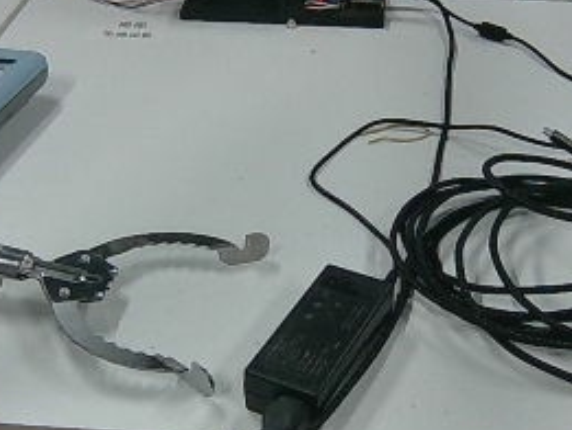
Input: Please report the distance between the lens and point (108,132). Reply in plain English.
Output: Point (108,132) appears at a camera distance of 81.1 centimetres.
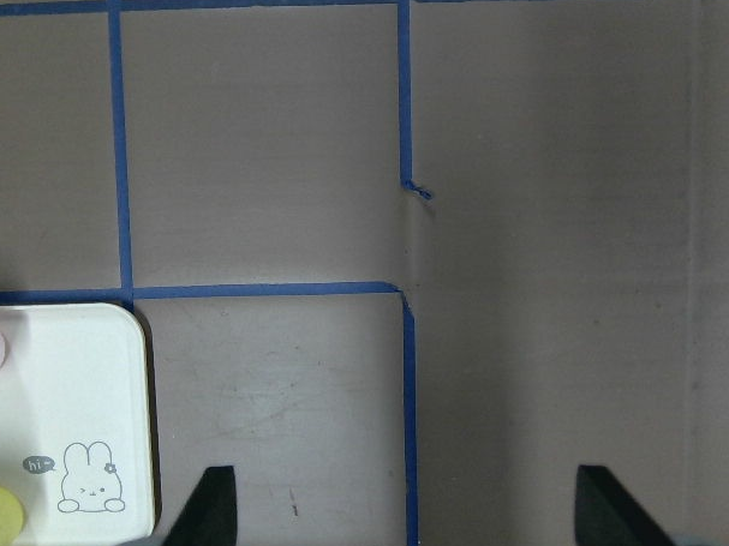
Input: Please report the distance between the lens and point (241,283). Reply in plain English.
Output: Point (241,283) appears at a camera distance of 47.8 centimetres.
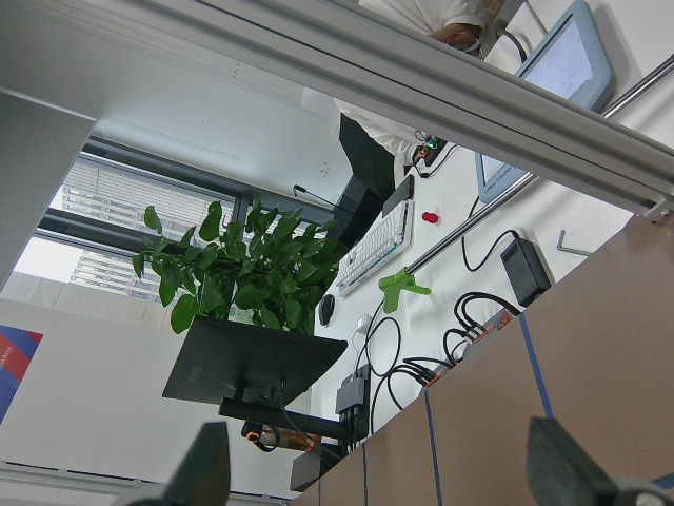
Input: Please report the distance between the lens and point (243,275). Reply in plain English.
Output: Point (243,275) appears at a camera distance of 297.9 centimetres.
